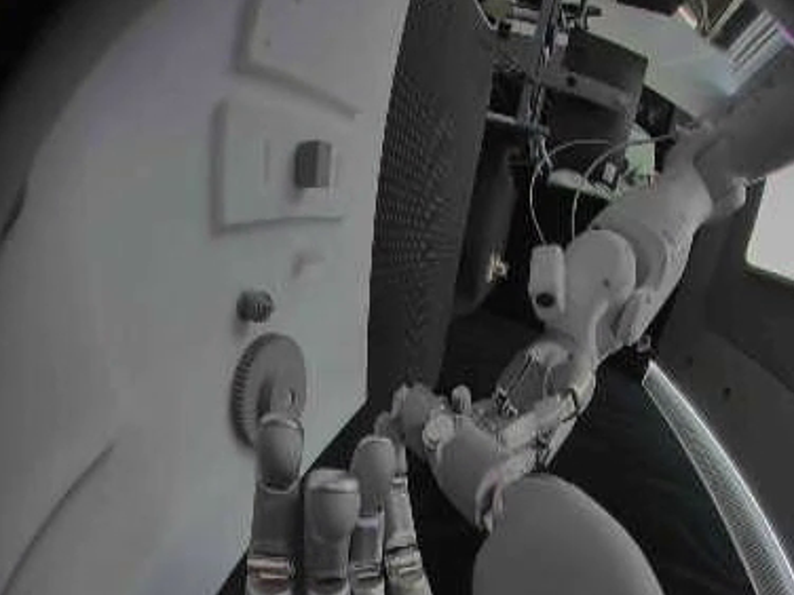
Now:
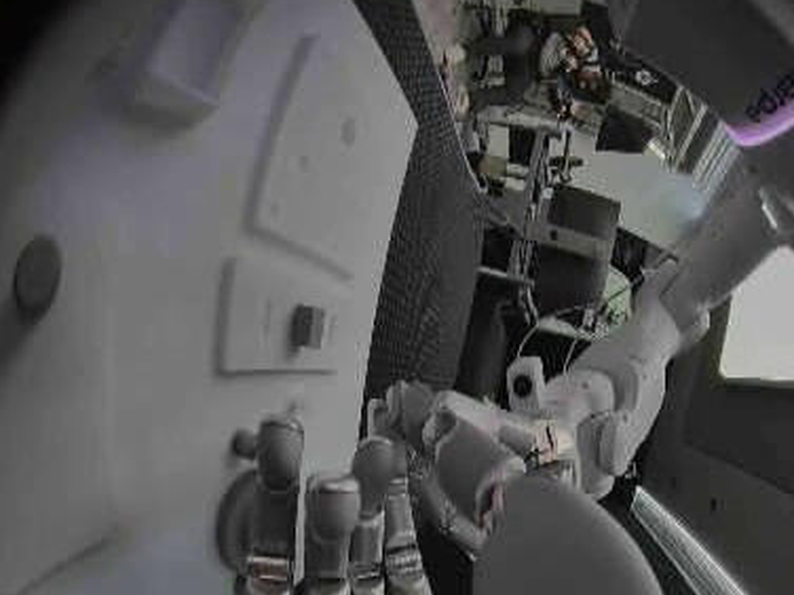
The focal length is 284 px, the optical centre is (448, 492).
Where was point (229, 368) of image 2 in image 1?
[228, 222]
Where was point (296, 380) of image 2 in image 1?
[303, 228]
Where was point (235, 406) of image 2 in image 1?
[239, 264]
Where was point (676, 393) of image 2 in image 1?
[697, 269]
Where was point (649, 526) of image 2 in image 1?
[661, 407]
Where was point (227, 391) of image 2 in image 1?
[228, 248]
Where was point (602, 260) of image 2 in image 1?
[626, 113]
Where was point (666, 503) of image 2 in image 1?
[680, 384]
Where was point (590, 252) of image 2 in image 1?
[611, 103]
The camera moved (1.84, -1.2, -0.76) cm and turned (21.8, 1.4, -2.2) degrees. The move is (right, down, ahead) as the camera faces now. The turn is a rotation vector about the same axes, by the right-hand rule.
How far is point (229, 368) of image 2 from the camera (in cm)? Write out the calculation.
Same point in image 1: (228, 222)
Lens distortion: too large to triangulate
Depth: about 12.0 cm
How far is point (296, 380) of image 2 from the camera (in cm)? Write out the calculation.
Same point in image 1: (303, 228)
Lens distortion: too large to triangulate
Depth: about 18.3 cm
